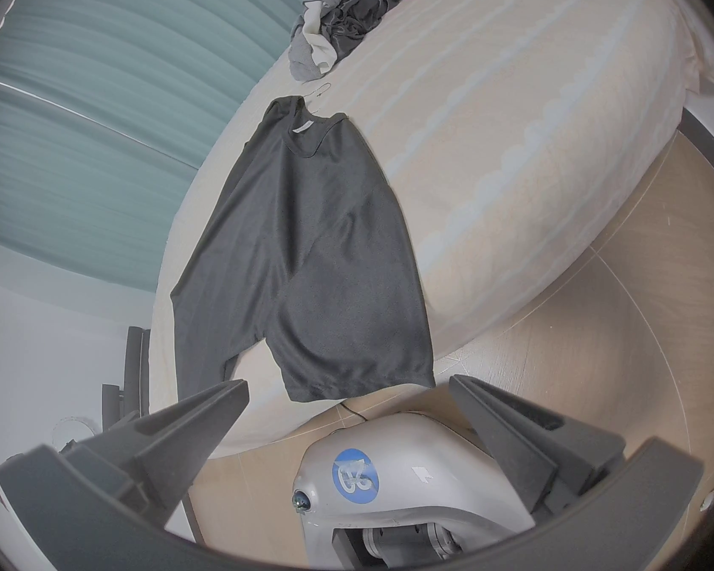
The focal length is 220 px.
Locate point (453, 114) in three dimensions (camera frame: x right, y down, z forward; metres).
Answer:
(0.082, -0.138, 0.143)

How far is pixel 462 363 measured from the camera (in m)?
0.492

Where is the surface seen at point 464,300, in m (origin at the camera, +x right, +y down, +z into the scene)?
(0.085, 0.013, 0.166)

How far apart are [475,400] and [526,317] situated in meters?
0.498

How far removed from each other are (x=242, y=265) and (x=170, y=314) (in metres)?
0.543

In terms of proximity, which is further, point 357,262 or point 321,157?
point 321,157

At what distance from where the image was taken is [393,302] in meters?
0.160

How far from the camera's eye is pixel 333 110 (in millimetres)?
255

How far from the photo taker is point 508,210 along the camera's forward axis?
12.5cm

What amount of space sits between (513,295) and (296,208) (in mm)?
251

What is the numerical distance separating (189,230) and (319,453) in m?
0.793

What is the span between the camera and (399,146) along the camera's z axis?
0.562 feet

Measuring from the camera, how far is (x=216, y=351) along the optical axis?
0.287 meters

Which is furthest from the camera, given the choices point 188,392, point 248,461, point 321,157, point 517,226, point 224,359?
point 248,461

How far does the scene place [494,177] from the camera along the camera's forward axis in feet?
0.407

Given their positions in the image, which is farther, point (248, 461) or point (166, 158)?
point (166, 158)

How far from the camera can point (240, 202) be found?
13.56 inches

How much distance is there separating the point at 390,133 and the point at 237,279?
26.5cm

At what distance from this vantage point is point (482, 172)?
0.128 meters

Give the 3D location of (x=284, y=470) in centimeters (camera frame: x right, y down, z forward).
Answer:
(-27.6, 74.5, 70.3)

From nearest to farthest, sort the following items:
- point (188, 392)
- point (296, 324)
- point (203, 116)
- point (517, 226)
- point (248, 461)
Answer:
1. point (517, 226)
2. point (296, 324)
3. point (188, 392)
4. point (248, 461)
5. point (203, 116)

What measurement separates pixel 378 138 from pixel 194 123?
1.730m

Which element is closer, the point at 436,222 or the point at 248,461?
the point at 436,222
